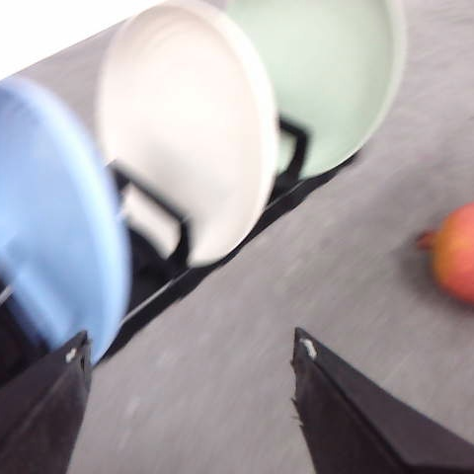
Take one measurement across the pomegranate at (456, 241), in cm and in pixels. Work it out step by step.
True span ≈ 6.7 cm
Edges: (456, 209), (456, 296)
Span in pixels = 296 − 209 = 87 px
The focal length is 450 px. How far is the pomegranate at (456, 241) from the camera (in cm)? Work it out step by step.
Depth = focal length × true span / span in pixels = 450 × 6.7 / 87 = 34.7 cm
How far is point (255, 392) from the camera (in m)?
0.34
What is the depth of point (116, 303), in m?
0.26
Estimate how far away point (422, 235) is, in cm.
41.0
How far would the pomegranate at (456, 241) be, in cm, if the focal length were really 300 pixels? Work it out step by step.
Depth = focal length × true span / span in pixels = 300 × 6.7 / 87 = 23.1 cm
